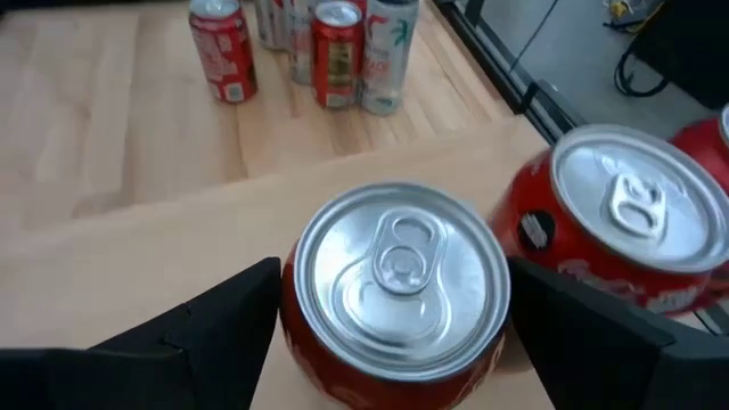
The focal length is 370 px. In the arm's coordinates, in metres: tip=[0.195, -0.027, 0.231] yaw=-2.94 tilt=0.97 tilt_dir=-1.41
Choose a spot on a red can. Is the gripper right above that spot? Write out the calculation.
Red can: pixel (398, 285)
Going straight down, the gripper lands at: (397, 271)
Offset right in the picture: about -0.002 m
Offset up in the picture: about -0.012 m
Picture right, in the arm's axes = (cos(yaw), sin(yaw)) = (cos(-2.94), sin(-2.94)) = (-0.980, -0.200)
Picture up, in the arm's axes = (-sin(yaw), cos(yaw)) = (0.200, -0.980)
Move = offset right * picture right + offset up * picture up = -0.002 * (-0.980, -0.200) + (-0.012) * (0.200, -0.980) = (0.000, 0.012) m
Target = tip + move = (0.195, -0.027) + (0.000, 0.012) = (0.195, -0.015) m
Length of the move = sqrt(0.000^2 + 0.012^2) = 0.012 m
Lined up (within 0.02 m)? 0.012 < 0.02, so yes
